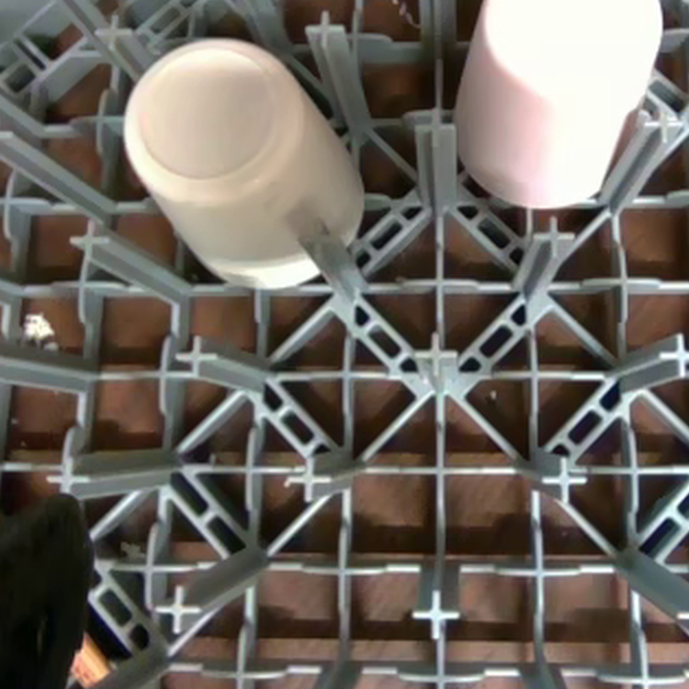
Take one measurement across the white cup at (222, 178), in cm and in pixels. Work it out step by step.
Physical span ≈ 6.0 cm
Endpoints: (169, 219), (316, 108)
Span in the image = sqrt((316 - 169)^2 + (219 - 108)^2) = 184 px
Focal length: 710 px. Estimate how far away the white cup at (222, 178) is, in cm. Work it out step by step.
Depth = focal length * physical span / span in the image = 710 * 6.0 / 184 = 23.2 cm
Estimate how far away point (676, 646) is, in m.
0.28
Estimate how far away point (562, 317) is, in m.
0.30
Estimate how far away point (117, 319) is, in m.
0.32
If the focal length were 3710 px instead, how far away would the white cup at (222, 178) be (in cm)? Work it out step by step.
Depth = focal length * physical span / span in the image = 3710 * 6.0 / 184 = 121.0 cm
